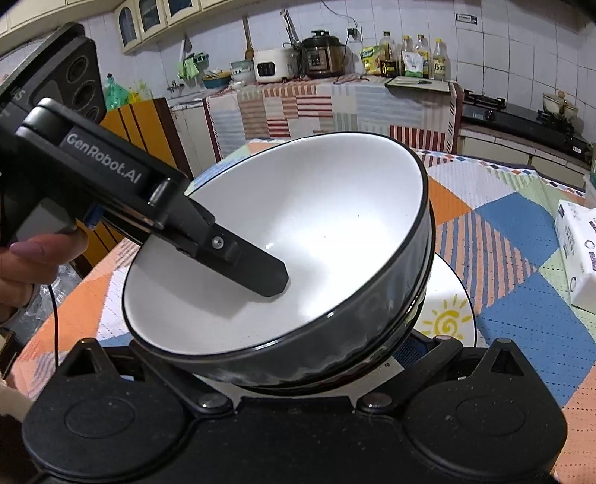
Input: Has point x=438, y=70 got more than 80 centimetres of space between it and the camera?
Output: Yes
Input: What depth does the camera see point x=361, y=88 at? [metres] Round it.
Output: 1.02 metres
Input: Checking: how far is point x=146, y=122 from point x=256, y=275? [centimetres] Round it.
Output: 64 centimetres
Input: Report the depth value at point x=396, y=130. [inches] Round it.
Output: 43 inches
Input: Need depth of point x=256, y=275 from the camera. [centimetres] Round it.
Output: 11 centimetres
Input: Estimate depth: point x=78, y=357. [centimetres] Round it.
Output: 6 centimetres
